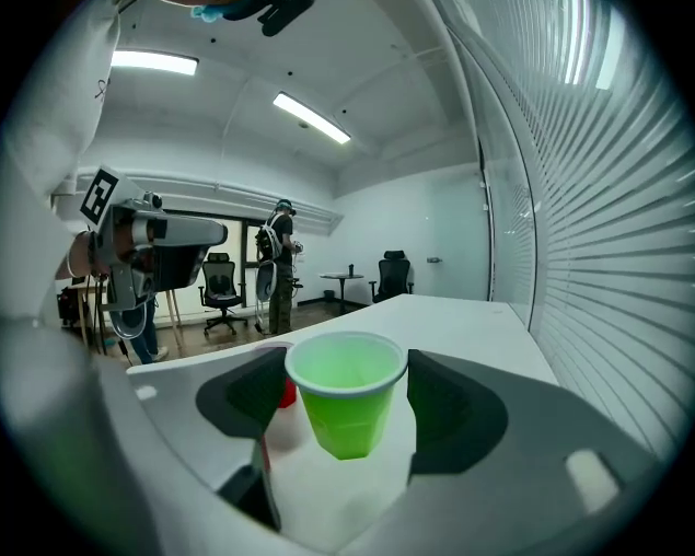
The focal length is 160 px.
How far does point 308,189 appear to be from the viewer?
11.202 ft

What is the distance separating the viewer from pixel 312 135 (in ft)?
8.380

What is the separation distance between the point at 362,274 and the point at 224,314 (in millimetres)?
2613

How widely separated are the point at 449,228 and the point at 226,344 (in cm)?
353.2

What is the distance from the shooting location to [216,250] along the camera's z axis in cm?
256.2

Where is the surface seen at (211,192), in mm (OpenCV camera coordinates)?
(-2107, -1308, 1948)

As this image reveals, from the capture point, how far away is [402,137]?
2.640 metres

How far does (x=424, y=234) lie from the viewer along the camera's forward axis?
8.383 feet

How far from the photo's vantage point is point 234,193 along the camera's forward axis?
2.116 meters

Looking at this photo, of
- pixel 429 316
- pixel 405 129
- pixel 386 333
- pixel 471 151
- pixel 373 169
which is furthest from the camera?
pixel 373 169

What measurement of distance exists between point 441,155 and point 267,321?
163.25 inches

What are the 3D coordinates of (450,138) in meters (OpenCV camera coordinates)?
(1.802, -2.415, 2.055)

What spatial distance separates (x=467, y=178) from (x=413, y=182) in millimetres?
947

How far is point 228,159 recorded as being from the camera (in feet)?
6.872

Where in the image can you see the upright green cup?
(345, 414)

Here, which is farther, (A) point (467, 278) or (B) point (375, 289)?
(B) point (375, 289)

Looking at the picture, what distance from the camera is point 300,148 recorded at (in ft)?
9.506

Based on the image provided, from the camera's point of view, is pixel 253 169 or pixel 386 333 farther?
pixel 253 169
